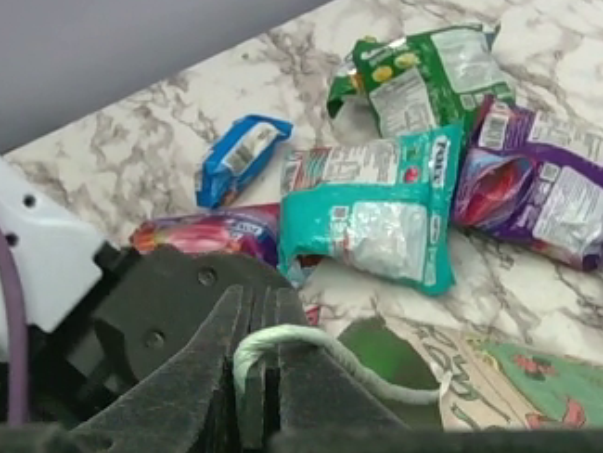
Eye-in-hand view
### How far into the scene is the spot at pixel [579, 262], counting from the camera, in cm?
Around 52.3 cm.

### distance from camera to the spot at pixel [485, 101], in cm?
60.0 cm or so.

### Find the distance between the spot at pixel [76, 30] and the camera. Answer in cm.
The camera is 76.8 cm from the spot at pixel [76, 30].

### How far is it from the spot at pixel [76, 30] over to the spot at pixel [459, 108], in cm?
Looks like 42.1 cm.

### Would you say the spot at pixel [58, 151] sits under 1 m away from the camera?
Yes.

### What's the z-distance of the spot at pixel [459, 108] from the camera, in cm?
Its depth is about 59.5 cm.

